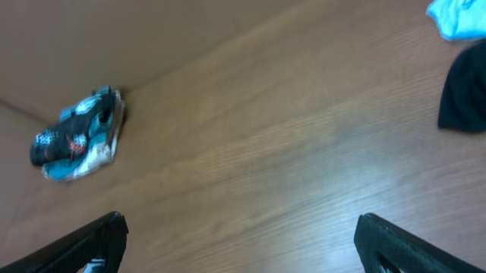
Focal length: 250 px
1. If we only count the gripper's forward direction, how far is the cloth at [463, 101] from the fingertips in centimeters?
About 26.4 cm, forward only.
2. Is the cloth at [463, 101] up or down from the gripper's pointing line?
It's down in the gripper's frame.
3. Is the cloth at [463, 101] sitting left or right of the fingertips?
Right, as far as I can tell.
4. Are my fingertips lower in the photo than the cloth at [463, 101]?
Yes.
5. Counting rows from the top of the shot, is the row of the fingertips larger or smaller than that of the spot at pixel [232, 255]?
The row number is smaller for the fingertips.
